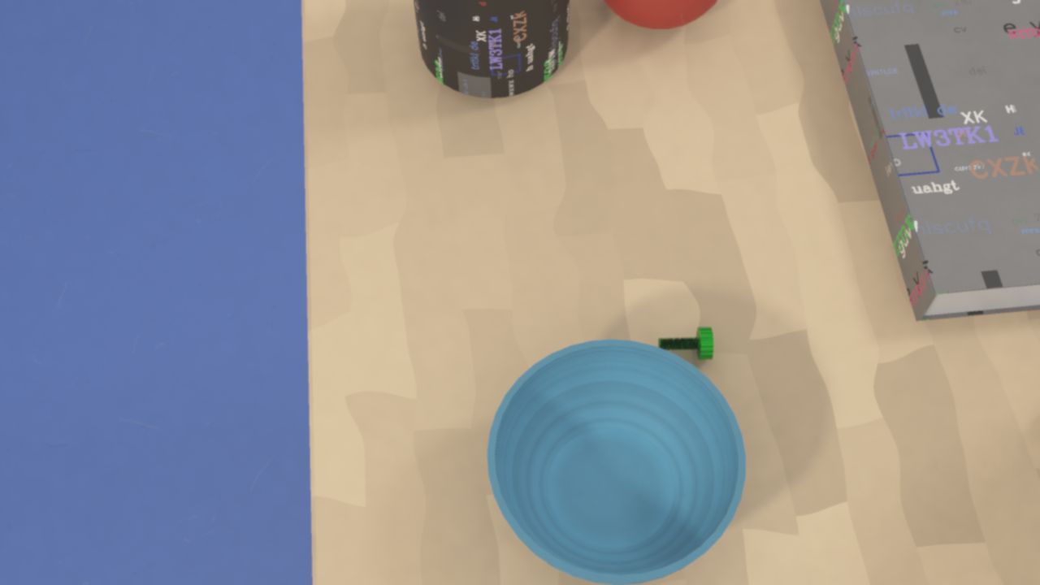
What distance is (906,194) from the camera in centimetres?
52.7

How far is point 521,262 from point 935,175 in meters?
0.194

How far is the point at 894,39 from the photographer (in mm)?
571

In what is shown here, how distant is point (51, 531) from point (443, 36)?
0.814 m

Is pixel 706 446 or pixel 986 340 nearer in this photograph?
pixel 706 446

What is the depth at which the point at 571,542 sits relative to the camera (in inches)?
18.45

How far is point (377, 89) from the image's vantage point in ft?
1.943

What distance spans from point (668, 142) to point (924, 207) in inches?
4.94

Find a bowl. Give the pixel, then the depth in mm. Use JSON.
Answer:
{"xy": [616, 461], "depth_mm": 489}

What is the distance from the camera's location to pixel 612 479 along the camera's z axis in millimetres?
485

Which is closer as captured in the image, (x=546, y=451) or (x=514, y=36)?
(x=546, y=451)

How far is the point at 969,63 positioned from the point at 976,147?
5.0cm

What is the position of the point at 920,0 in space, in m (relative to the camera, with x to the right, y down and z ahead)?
(0.201, -0.147, 0.584)

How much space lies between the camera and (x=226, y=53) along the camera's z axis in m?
1.444

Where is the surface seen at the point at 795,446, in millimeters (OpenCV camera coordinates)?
(117, 66, 496)

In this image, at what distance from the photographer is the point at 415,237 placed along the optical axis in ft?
1.801

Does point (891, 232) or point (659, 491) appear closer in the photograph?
point (659, 491)

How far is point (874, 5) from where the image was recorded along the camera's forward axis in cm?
58.2
